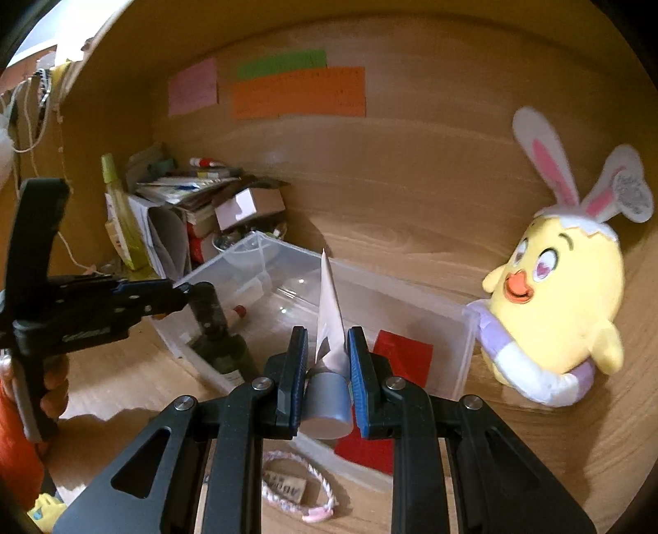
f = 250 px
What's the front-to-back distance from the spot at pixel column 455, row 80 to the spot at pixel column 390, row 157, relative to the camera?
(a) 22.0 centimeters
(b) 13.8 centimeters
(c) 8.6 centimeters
(c) 8.6 centimeters

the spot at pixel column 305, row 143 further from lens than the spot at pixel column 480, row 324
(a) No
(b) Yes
(b) Yes

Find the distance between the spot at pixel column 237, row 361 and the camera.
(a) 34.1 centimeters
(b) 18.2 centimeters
(b) 18.2 centimeters

